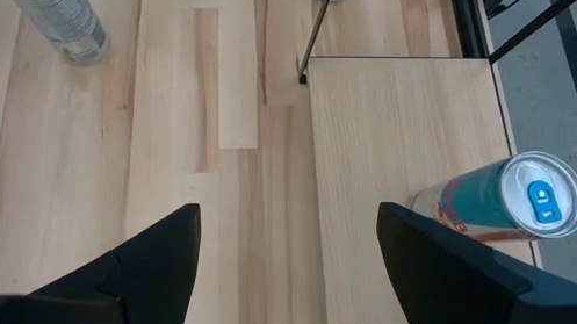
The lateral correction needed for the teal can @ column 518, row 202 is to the right.
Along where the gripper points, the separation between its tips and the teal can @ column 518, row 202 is 102 mm.
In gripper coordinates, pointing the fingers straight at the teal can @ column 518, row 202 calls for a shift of 144 mm to the right and 51 mm down.
